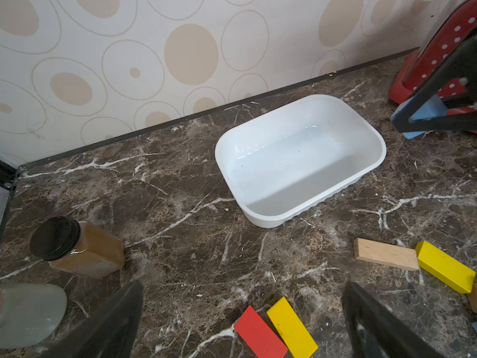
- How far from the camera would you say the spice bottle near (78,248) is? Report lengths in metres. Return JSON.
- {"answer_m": 0.222}
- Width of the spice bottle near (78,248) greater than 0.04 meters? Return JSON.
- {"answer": true}
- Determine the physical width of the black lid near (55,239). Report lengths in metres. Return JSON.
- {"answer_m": 0.044}
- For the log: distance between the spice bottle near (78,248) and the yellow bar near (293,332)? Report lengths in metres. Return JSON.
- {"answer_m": 0.260}
